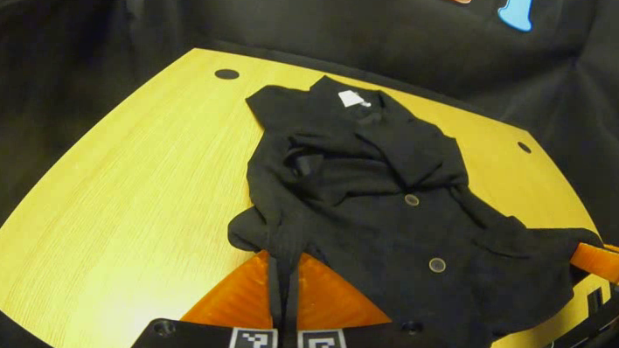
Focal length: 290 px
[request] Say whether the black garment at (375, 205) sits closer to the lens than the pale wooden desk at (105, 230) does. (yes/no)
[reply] No.
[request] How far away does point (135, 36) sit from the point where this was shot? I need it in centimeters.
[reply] Maybe 64.3 cm.
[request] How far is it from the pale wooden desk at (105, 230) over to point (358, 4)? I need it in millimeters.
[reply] Roughly 812 mm in a straight line.
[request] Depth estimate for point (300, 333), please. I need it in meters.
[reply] Maybe 0.076 m.
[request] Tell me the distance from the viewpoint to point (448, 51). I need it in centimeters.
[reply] Somewhere near 71.3 cm.
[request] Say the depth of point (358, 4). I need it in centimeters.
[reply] 63.4 cm from the camera.
